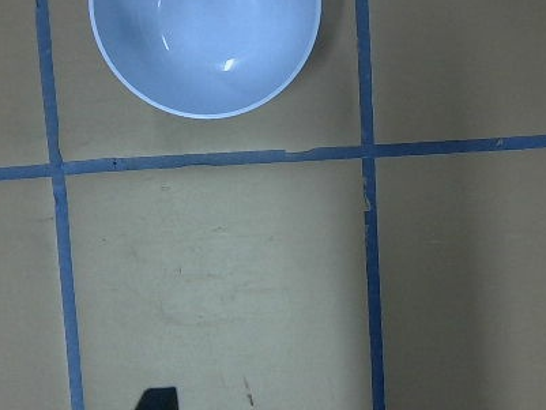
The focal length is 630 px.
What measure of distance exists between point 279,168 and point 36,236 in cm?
19.8

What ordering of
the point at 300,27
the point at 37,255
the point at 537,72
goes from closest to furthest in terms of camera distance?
1. the point at 300,27
2. the point at 537,72
3. the point at 37,255

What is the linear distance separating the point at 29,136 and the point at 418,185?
0.303 meters

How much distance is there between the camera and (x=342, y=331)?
507mm

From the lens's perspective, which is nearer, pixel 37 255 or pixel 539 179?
pixel 539 179

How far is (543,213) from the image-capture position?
482mm

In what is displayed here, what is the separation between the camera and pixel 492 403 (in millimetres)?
508

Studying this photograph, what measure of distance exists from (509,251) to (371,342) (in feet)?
0.432

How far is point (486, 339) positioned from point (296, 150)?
8.45 inches

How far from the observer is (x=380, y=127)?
0.481 metres

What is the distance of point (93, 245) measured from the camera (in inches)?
20.05

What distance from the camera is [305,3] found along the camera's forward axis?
1.381 feet

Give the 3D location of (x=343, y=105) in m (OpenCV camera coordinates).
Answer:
(0.054, -0.077, 0.481)

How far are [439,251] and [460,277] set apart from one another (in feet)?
0.090

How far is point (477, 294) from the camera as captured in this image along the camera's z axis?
1.626 ft

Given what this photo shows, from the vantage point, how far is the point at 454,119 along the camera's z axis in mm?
476

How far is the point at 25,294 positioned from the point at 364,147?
29.1 centimetres

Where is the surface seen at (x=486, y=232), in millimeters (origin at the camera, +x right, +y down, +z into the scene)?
(168, 22, 488)

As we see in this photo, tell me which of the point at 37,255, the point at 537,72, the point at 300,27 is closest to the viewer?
the point at 300,27

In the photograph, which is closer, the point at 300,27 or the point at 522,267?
the point at 300,27

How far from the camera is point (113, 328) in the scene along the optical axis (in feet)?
1.701

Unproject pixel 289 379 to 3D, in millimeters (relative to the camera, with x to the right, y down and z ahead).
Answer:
(14, 140, 516)

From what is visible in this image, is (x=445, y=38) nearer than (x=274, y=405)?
Yes
